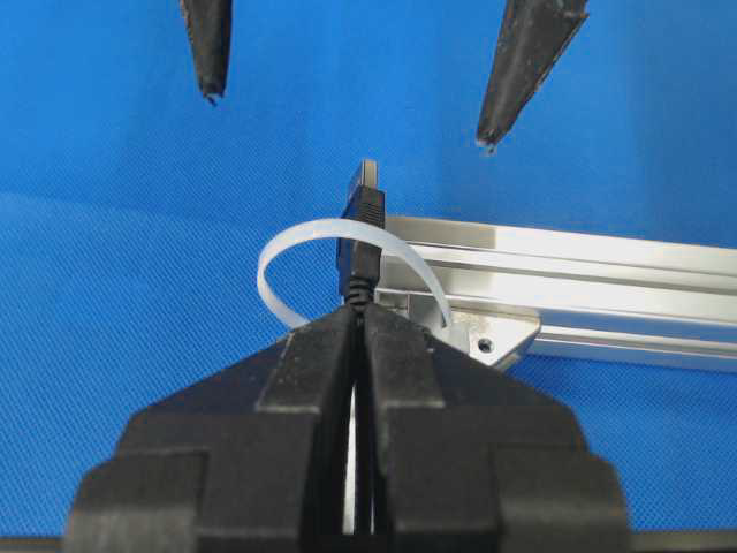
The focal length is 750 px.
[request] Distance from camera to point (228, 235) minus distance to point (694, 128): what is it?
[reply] About -5.1 cm.
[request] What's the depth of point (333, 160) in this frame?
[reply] Estimated at 28.2 cm.
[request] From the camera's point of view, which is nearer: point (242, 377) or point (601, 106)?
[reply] Point (242, 377) is nearer the lens.
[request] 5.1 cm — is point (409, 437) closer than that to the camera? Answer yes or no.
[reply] No.
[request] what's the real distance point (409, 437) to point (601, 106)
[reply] Roughly 26.2 cm.
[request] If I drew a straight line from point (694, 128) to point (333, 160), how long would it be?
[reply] Straight line: 15.2 cm.
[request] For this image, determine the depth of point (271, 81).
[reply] Looks like 30.6 cm.
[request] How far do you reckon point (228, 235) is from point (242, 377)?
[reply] I get 15.7 cm.
